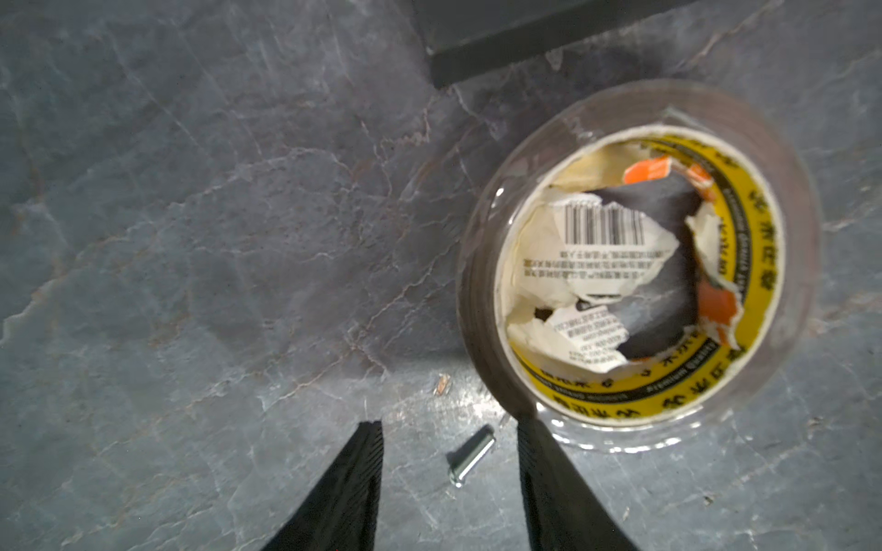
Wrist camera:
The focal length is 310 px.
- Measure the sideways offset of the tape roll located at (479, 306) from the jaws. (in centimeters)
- Maybe 1.0 cm to the right.
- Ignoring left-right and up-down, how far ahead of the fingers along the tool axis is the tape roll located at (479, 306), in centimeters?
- Roughly 1.3 cm ahead of the tips.
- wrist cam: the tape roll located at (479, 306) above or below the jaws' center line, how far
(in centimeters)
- Go 3.8 cm up.
